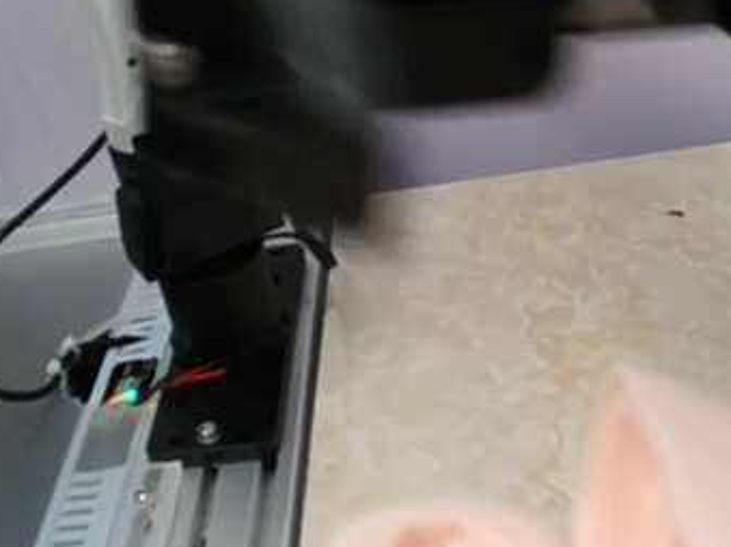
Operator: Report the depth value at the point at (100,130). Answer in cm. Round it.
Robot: 81 centimetres
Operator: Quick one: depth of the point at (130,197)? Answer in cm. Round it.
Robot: 55 centimetres
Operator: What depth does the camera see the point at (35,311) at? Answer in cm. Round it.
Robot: 72 centimetres
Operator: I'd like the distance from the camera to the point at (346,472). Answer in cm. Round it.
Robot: 53 centimetres
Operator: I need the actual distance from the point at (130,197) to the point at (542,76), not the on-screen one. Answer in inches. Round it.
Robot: 16 inches
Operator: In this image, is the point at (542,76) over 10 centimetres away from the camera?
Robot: yep
